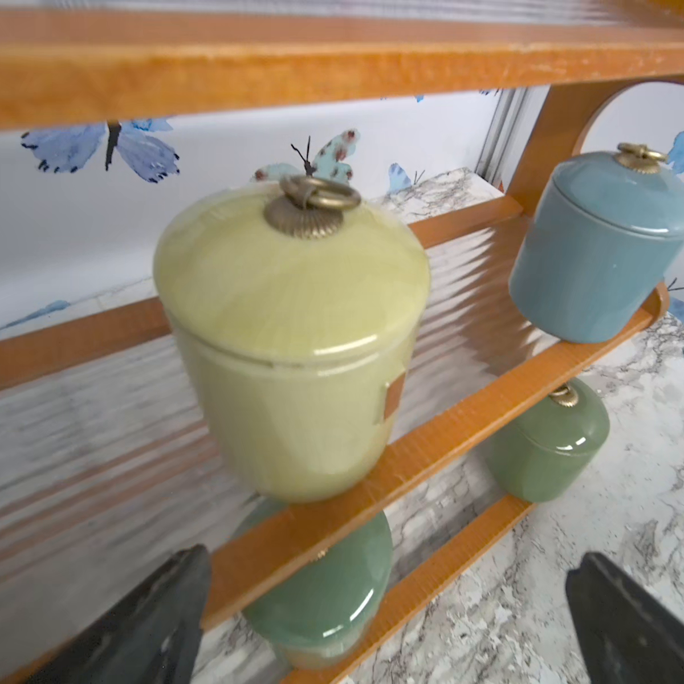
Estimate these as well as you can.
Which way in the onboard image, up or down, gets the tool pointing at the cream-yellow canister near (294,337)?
up
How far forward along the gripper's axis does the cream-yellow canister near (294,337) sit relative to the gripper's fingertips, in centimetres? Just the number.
2.0
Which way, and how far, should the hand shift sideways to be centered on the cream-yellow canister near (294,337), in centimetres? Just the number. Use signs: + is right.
-2.1
